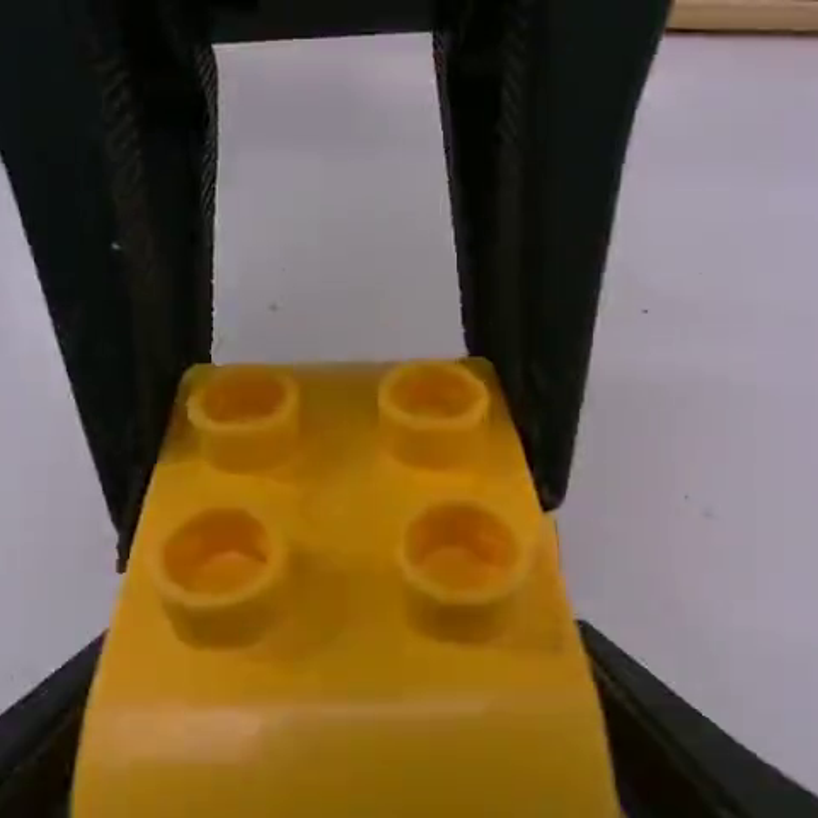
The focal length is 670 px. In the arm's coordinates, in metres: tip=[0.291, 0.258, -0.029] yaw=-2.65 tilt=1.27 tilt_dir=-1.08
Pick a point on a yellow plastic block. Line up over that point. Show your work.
Yellow plastic block: at (341, 639)
Going straight down, the gripper lands at: (354, 661)
Gap right in the picture ≈ -0.001 m
Gap up in the picture ≈ -0.019 m, after correcting for the viewing angle (in raw pixels, the point is above the landing spot)
Picture right, in the arm's axes = (cos(yaw), sin(yaw)) = (cos(-2.65), sin(-2.65)) = (-0.882, -0.472)
Picture up, in the arm's axes = (-sin(yaw), cos(yaw)) = (0.472, -0.882)
Move = gap right × picture right + gap up × picture up = -0.001 × (-0.882, -0.472) + (-0.019) × (0.472, -0.882) = (-0.008, 0.017) m
New position = tip + move = (0.291, 0.258) + (-0.008, 0.017) = (0.283, 0.275) m
Distance to move = √((-0.008)² + 0.017²) = 0.019 m
Lined up before moving (within 0.02 m)? 0.019 < 0.02, so yes
